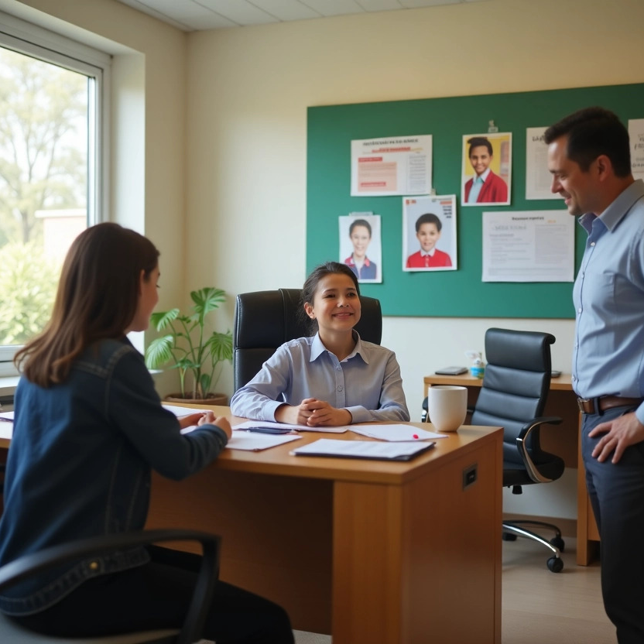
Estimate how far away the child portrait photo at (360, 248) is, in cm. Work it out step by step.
Edge pixels: (360, 215), (362, 283)
True size: about 36.4 cm
Apparent size = sqrt((362 - 360)^2 + (283 - 215)^2) = 68 px
Focal length: about 850 px
Distance = focal length * true size / apparent size = 850 * 36.4 / 68 = 455.0 cm
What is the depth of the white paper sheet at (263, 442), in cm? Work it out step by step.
Edge pixels: (232, 433), (299, 438)
True size: about 15.7 cm
Apparent size = sqrt((299 - 232)^2 + (438 - 433)^2) = 67 px
Distance = focal length * true size / apparent size = 850 * 15.7 / 67 = 199.2 cm
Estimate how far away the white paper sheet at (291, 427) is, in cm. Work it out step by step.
Edge pixels: (235, 425), (345, 432)
True size: about 29.1 cm
Apparent size = sqrt((345 - 235)^2 + (432 - 425)^2) = 110 px
Distance = focal length * true size / apparent size = 850 * 29.1 / 110 = 224.9 cm
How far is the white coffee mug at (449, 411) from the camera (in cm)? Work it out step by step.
Edge pixels: (447, 385), (447, 432)
True size: about 11.7 cm
Apparent size = 432 - 385 = 47 px
Distance = focal length * true size / apparent size = 850 * 11.7 / 47 = 211.6 cm
